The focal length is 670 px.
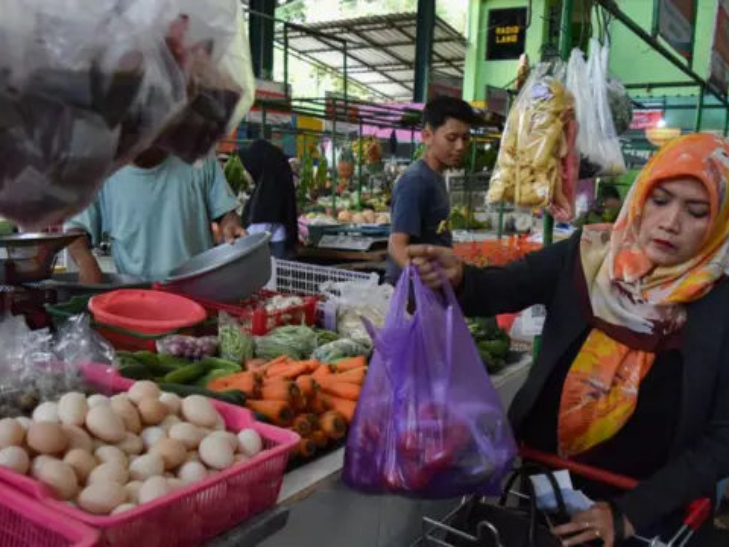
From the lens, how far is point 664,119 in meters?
11.0

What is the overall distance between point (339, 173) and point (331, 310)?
21.5 ft

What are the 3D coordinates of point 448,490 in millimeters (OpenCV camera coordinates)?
(204, 525, 1618)

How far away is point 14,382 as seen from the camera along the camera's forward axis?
1586 mm

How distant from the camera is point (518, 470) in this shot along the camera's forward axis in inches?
67.9

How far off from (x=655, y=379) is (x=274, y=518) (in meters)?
1.05

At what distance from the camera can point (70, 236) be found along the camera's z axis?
2.45m

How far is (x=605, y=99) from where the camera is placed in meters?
2.69

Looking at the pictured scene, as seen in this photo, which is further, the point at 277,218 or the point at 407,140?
the point at 407,140

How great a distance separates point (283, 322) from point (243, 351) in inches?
17.5

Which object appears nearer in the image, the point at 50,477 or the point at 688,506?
the point at 50,477

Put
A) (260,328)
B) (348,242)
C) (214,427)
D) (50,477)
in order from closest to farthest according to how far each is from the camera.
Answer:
(50,477), (214,427), (260,328), (348,242)

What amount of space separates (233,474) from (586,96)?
2065mm

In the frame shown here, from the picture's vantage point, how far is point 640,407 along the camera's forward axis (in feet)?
5.86

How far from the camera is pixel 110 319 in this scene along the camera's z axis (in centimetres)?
228

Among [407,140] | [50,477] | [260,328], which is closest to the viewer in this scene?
[50,477]

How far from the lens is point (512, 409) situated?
196cm

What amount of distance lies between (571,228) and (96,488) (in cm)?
671

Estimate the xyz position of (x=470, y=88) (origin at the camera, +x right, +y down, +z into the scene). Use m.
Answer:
(2.86, -5.01, 18.12)

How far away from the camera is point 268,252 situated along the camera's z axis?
2.94m

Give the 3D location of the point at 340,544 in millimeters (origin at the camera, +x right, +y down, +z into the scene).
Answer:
(-69, 794, 1946)

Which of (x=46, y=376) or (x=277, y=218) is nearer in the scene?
(x=46, y=376)

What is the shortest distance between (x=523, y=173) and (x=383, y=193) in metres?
8.85
